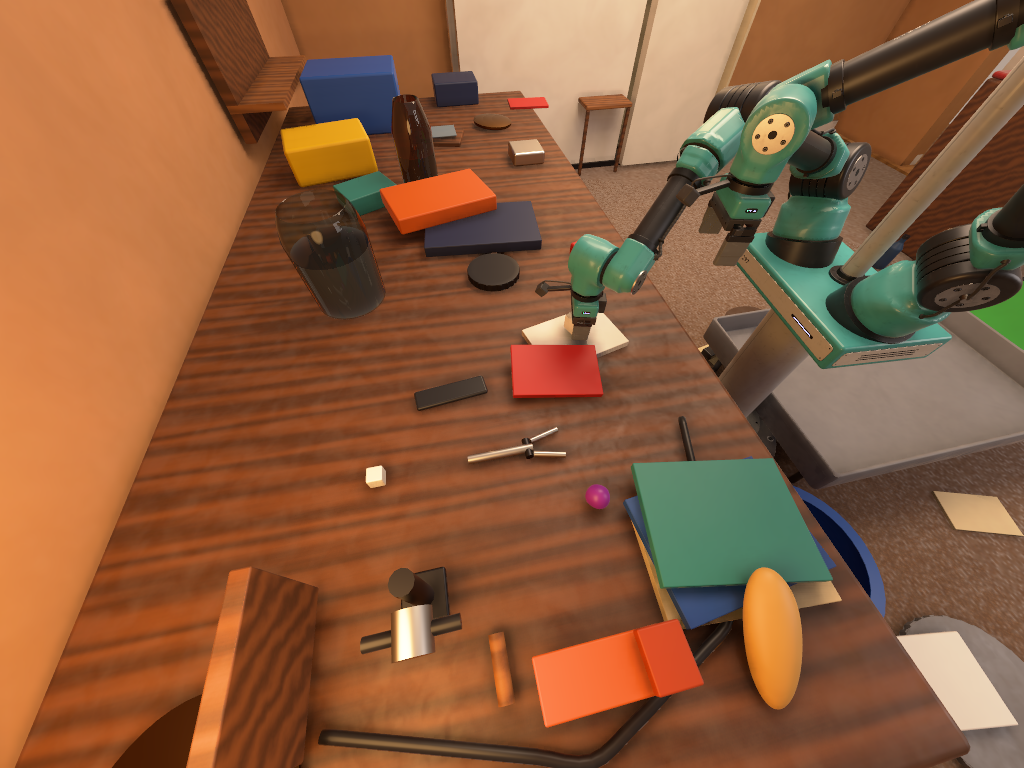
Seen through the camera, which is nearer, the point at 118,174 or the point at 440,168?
the point at 118,174

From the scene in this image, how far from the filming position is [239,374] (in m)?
0.85

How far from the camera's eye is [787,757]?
475 mm

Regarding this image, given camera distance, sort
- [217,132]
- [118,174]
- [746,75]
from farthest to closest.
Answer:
[746,75], [217,132], [118,174]

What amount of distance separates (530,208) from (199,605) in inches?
50.09

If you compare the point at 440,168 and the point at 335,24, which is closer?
the point at 440,168

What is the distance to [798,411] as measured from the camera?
58.04 inches

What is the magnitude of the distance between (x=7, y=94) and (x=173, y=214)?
363mm

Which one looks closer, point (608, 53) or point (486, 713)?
point (486, 713)

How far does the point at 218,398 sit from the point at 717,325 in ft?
5.90

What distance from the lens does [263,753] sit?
392 millimetres

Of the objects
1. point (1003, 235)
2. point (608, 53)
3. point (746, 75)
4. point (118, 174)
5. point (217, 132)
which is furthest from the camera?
point (746, 75)

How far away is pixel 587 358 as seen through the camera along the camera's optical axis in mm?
838

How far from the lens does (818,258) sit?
99.6 centimetres

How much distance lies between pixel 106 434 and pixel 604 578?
3.253ft

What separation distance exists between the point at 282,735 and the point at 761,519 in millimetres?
731

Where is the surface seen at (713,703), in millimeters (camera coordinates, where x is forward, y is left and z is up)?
(507, -282, -446)

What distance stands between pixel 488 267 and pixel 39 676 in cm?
113.9

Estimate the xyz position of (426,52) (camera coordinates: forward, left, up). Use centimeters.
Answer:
(255.3, 60.2, 233.4)

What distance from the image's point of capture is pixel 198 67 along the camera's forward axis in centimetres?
124.7

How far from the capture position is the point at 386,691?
515mm

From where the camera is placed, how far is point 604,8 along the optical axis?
2.39 m

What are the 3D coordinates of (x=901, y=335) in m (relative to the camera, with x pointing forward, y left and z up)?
(0.827, -0.889, 0.111)
